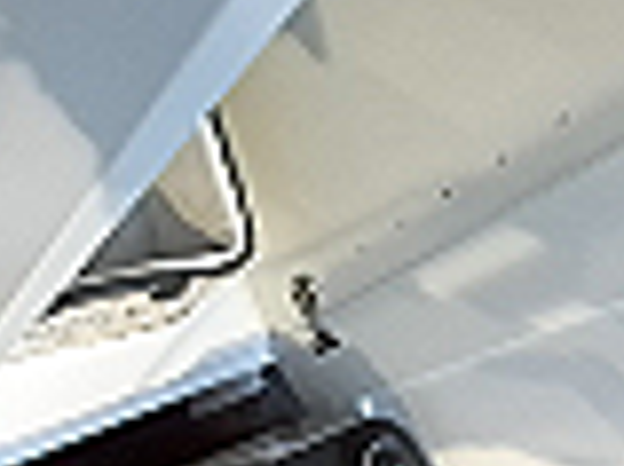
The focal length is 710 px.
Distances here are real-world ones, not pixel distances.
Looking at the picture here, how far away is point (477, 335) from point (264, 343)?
0.331 meters

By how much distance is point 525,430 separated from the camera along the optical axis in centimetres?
62.2

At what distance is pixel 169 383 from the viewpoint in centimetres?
80.1

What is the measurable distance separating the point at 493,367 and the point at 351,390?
209 mm

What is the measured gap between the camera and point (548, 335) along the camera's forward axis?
1.819 feet

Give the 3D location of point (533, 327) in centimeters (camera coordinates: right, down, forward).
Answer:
(18.3, 7.8, 56.4)

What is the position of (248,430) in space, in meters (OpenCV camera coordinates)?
(-0.074, 0.239, 0.862)

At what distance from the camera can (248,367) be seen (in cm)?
86.3

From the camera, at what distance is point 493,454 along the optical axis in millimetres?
660

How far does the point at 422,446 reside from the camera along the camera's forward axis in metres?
0.724

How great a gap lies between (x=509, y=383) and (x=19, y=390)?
45.7 centimetres

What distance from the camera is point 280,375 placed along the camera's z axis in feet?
2.835

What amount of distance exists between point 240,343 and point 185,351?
7.1cm

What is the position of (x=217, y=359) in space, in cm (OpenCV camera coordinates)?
(-10.7, 14.7, 83.8)

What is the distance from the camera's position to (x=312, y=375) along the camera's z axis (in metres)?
0.817

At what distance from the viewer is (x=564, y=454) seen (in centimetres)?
59.9
